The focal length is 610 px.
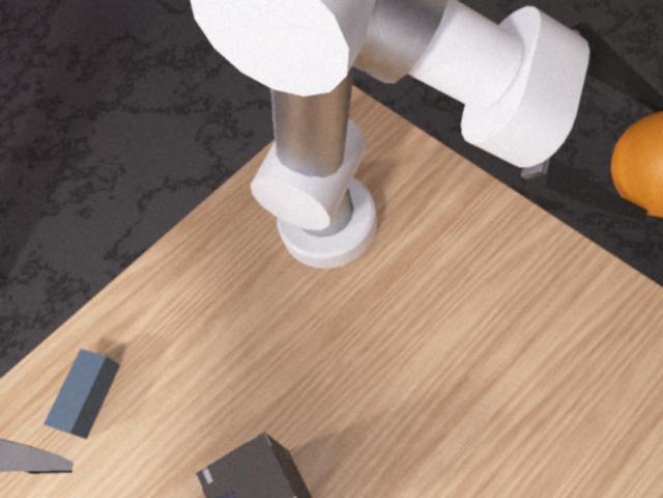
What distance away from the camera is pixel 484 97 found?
36.8cm

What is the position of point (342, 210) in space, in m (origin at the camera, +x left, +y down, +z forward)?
(-0.012, -0.044, 0.688)

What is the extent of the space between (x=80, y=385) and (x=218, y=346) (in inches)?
6.12

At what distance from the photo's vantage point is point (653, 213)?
0.43 metres

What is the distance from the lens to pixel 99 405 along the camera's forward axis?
69.9 centimetres

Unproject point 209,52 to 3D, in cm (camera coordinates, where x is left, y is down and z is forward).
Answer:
(45.0, -72.6, 226.7)

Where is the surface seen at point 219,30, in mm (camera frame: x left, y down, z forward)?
(61, -118, 332)

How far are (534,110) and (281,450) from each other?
400mm

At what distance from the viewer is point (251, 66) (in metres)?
0.35

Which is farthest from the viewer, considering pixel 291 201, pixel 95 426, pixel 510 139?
pixel 95 426

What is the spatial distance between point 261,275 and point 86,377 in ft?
0.75

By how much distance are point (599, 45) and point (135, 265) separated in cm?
59.3

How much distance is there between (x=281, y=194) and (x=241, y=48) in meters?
0.29

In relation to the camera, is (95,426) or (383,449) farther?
(95,426)

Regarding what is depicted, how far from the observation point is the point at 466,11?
1.146 ft

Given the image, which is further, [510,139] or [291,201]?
[291,201]

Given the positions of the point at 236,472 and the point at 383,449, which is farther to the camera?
the point at 383,449

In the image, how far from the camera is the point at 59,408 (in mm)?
672

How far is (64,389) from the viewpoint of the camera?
682 millimetres

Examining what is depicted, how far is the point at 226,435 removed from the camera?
2.177 ft

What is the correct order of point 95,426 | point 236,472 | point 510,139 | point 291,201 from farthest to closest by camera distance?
point 95,426 → point 291,201 → point 236,472 → point 510,139

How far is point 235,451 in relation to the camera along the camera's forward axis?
1.819 ft

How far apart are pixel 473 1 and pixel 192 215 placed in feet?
5.68
